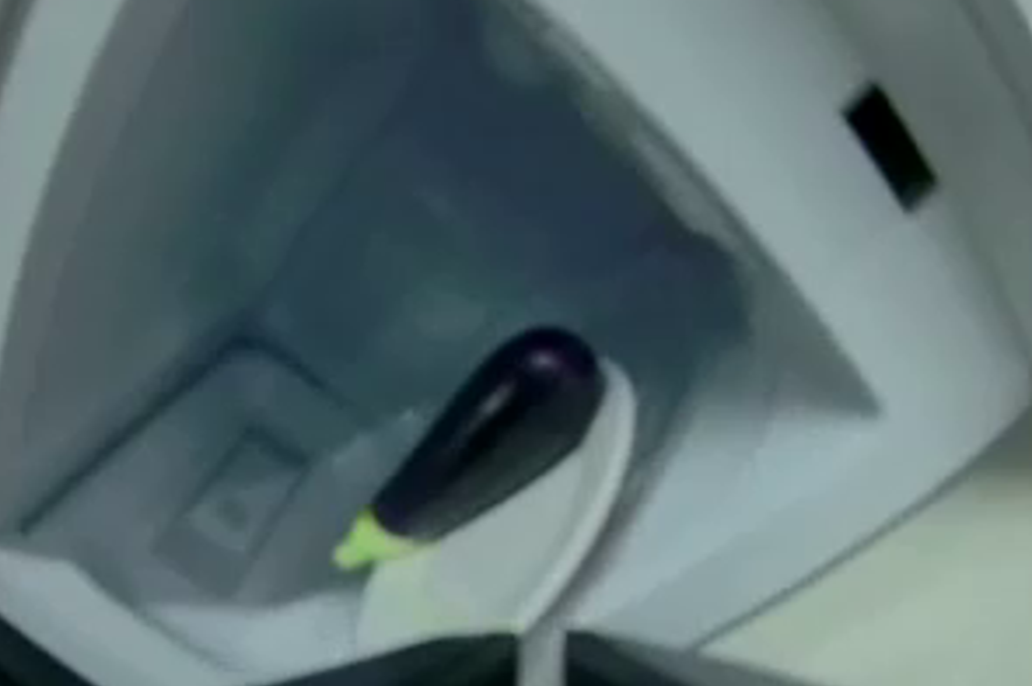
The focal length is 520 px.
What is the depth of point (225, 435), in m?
0.329
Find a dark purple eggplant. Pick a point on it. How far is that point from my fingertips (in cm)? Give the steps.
Where the fingertips would meet: pixel (499, 629), depth ≈ 10.7 cm
Dark purple eggplant: pixel (495, 421), depth ≈ 18.0 cm
Ahead = object depth − fingertip depth = 18.0 − 10.7 = 7.3 cm
Right of the fingertips ≈ -0.6 cm
Down from the fingertips ≈ -3.9 cm
Distance = √(ahead² + right² + down²) = √(7.3² + (-0.6)² + (-3.9)²) = 8.3 cm
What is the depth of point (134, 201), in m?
0.130
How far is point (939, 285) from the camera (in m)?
0.093
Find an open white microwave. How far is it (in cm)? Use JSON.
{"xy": [949, 19], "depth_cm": 5.4}
